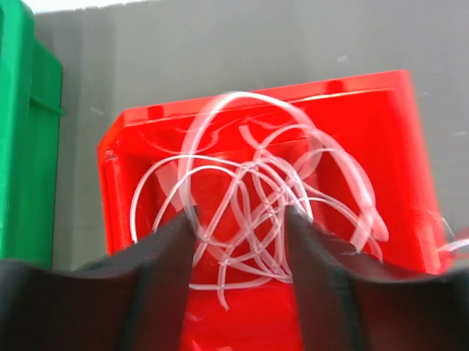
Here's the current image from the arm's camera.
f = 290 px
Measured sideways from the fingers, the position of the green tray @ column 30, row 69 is 5.1 inches to the left.
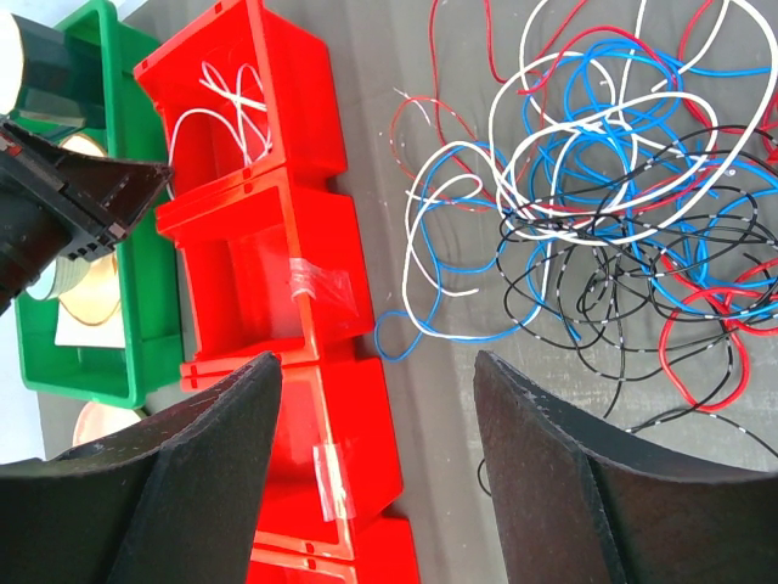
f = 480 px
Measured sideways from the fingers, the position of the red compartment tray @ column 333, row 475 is 1.1 inches to the left.
